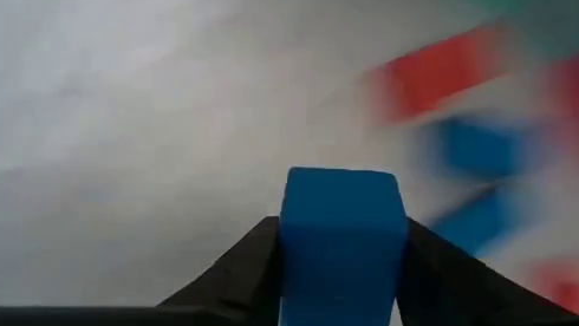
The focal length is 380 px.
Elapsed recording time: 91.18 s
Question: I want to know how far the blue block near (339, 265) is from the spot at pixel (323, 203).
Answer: 15 mm.

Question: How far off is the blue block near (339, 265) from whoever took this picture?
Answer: 87 mm.

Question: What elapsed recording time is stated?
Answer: 91.18 s

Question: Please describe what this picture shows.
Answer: The picture shows a dark gripper with a blue block between its fingers, above a pale surface on which blurred red and blue objects lie to the right.

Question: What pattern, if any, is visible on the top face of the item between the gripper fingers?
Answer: None; it looks plain

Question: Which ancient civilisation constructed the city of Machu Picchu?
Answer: The Inca civilisation

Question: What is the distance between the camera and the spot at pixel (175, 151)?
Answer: 152 mm.

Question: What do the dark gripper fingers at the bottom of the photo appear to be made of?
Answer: They appear to be made of black plastic or a similar dark material.

